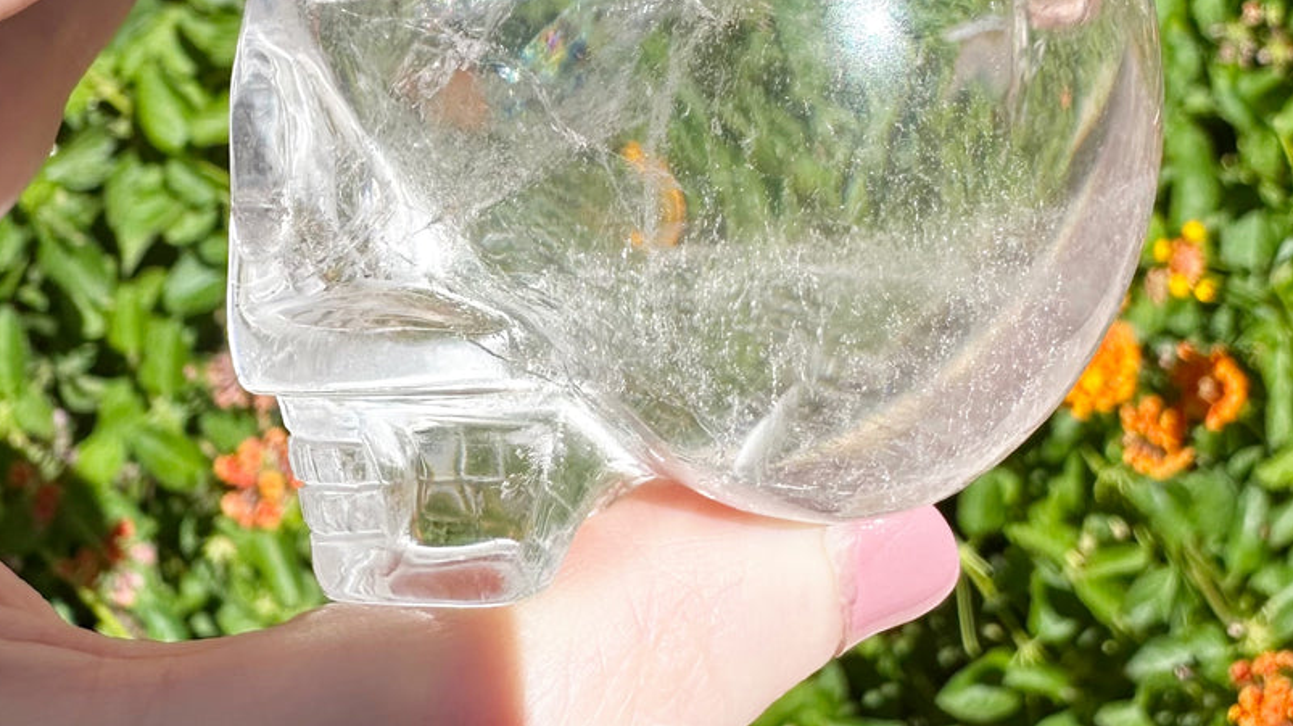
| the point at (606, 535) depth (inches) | 19 |
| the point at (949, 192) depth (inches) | 17 |
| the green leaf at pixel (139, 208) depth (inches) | 26 |
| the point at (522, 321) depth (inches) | 17 |
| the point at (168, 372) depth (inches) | 26 |
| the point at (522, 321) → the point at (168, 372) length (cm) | 25 |
